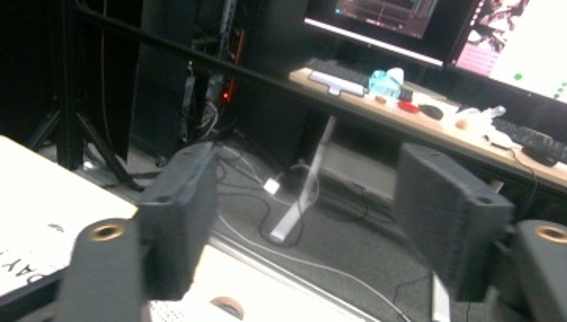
[request] Please tell me the depth of point (132, 296) as seen from the camera.
A) 0.03 meters
B) 0.05 meters
[reply] B) 0.05 meters
[request] Where along the depth axis is point (258, 134), counting from the camera?
A) 4.08 meters
B) 2.06 meters
C) 8.09 meters
D) 16.01 meters
[reply] B) 2.06 meters
[request] Tell which is farther away: point (162, 14) or point (446, 148).
A) point (162, 14)
B) point (446, 148)
[reply] A) point (162, 14)
[request] Could you estimate how far point (373, 7) is from the camera?
A) 1.36 meters
B) 2.34 meters
[reply] A) 1.36 meters
[request] Point (358, 192) and point (132, 296): distance?
A) 1.23 meters
B) 2.10 meters
C) 0.42 meters
D) 0.72 meters
[reply] B) 2.10 meters
[request] please estimate depth for point (358, 192)
A) 2.09 meters
B) 4.15 meters
[reply] A) 2.09 meters
[request] Estimate depth: point (379, 296).
A) 0.65 meters
B) 2.10 meters
C) 1.42 meters
D) 0.96 meters
[reply] C) 1.42 meters
